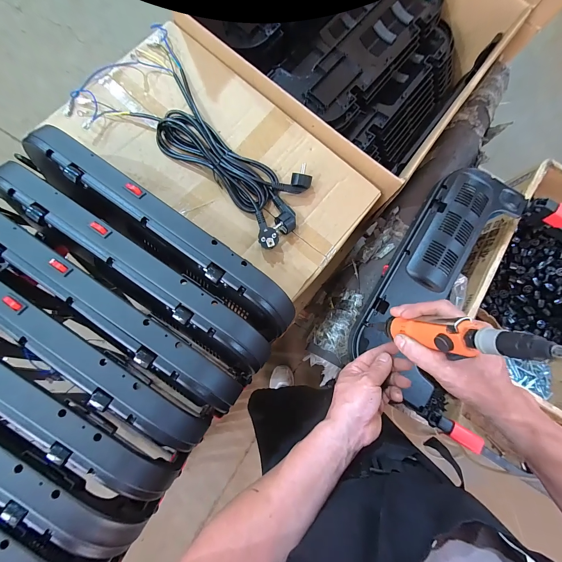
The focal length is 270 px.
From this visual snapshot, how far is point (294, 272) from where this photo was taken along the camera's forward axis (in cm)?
46.9

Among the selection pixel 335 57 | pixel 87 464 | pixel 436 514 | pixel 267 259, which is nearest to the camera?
pixel 436 514

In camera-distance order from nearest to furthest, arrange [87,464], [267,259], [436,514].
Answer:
[436,514] → [87,464] → [267,259]

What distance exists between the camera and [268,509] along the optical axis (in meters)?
0.315

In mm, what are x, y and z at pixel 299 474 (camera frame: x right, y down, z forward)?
(23, 242, 334)

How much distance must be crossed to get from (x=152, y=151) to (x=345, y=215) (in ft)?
1.230

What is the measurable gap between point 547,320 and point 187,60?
3.423 feet

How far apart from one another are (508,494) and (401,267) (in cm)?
60.0

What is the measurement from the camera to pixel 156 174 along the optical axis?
486mm

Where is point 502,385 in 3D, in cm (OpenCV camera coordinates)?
(24.1, 11.3, 29.1)

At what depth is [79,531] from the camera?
318 mm

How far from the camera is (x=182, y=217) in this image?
1.223ft

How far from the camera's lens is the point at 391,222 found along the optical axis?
0.577 metres

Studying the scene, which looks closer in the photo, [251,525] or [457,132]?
[251,525]

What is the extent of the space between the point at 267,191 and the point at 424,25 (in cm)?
57.0

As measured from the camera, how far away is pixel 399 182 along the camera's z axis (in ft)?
1.592

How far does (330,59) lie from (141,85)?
0.393 m

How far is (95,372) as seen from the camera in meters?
0.322

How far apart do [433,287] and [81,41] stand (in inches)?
85.61

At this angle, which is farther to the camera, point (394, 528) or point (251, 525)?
point (251, 525)

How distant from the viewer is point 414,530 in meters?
0.231

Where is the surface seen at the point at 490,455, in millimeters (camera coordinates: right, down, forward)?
(382, 319, 489)

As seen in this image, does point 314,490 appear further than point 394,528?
Yes
